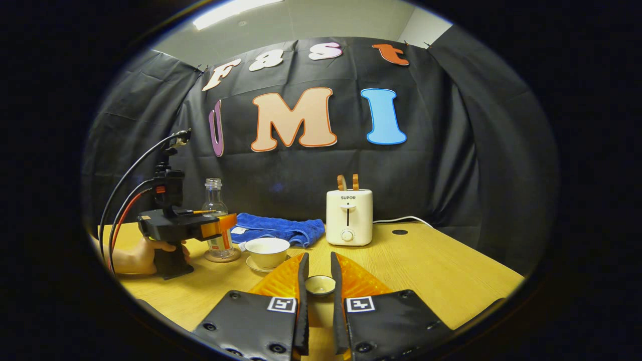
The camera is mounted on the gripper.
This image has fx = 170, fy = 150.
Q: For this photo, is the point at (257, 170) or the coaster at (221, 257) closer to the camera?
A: coaster at (221, 257)
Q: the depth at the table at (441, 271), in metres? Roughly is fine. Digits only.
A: 0.21
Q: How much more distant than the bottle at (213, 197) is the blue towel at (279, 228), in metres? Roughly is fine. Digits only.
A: 0.17
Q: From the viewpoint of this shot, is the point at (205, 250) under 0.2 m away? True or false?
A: False.
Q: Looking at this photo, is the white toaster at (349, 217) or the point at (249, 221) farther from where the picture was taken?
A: point at (249, 221)
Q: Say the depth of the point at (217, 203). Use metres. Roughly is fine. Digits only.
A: 0.30
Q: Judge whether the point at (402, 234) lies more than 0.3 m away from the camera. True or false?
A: True.
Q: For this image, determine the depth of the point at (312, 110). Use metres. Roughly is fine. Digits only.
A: 0.62
